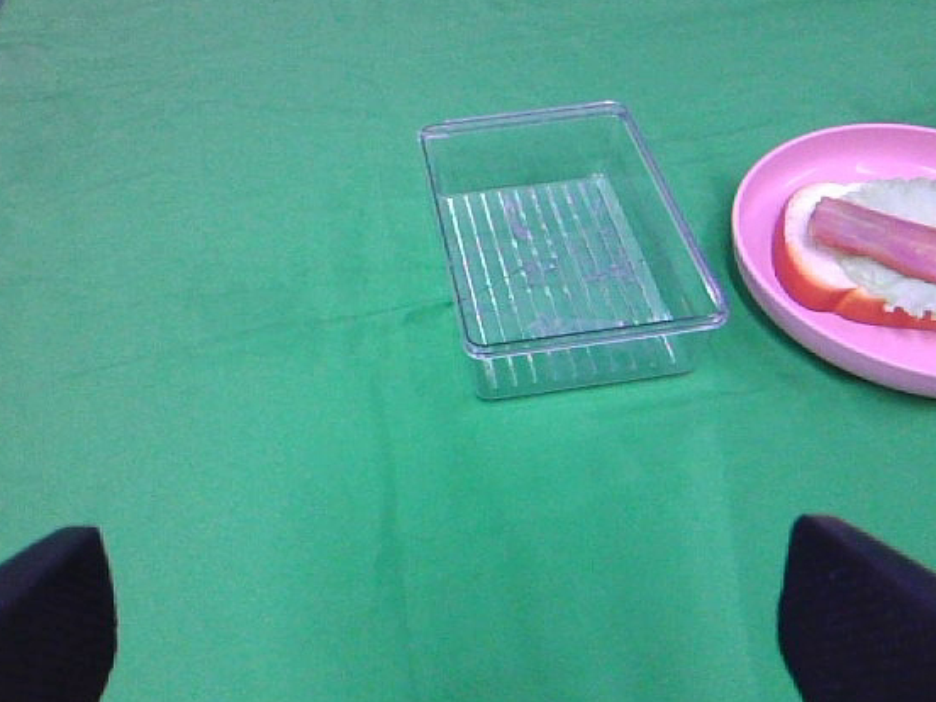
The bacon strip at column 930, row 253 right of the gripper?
Yes.
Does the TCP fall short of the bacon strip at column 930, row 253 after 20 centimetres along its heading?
Yes.
